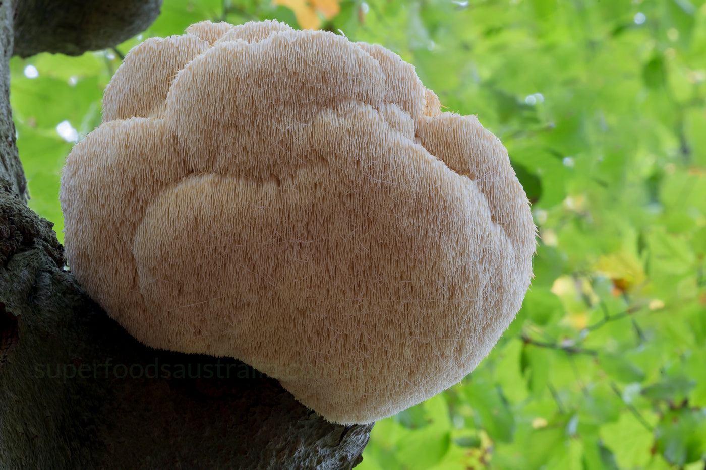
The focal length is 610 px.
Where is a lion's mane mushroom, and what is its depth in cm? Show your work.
Location: (300, 215)
Edges: (92, 134), (519, 304)
Size in pixels = √((519 - 92)² + (304 - 134)²) = 460 px
Actual size ≈ 24.0 cm
Depth = focal length · actual size / size in pixels = 610 · 24.0 / 460 = 31.8 cm
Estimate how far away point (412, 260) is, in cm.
30.9
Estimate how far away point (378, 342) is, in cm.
32.3
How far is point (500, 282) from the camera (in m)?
0.330
